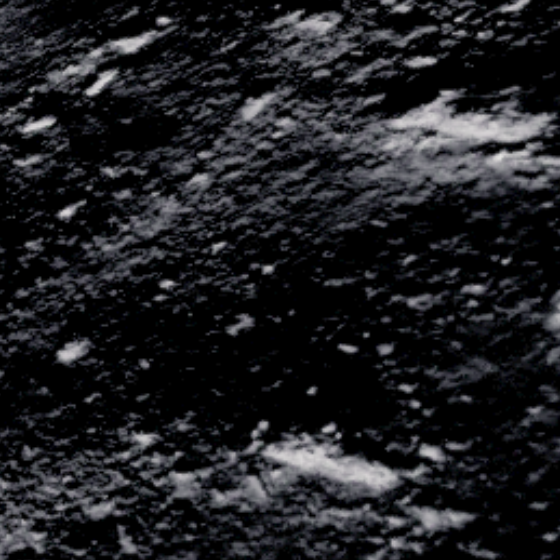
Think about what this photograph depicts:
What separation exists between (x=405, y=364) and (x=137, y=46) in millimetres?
758

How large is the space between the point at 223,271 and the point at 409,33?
1.27 ft

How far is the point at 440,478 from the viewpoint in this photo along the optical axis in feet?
2.19

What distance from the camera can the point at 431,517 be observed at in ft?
2.13

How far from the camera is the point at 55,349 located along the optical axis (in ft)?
3.03

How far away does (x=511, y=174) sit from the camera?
812mm

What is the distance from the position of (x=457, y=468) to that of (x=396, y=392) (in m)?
0.10

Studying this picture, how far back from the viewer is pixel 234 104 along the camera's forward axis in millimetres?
1026

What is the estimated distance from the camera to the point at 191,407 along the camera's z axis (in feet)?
2.63

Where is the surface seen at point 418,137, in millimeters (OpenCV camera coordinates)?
(151, -164, 879)

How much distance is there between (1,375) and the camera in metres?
0.94

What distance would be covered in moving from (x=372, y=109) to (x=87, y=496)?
1.95 ft

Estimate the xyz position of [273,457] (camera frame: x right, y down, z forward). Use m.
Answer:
(-0.01, 0.19, 0.74)

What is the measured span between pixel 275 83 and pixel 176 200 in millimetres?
215

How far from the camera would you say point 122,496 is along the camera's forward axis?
775 millimetres

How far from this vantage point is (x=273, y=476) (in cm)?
73

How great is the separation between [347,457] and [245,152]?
450 mm

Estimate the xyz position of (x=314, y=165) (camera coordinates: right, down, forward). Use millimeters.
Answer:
(36, -142, 915)
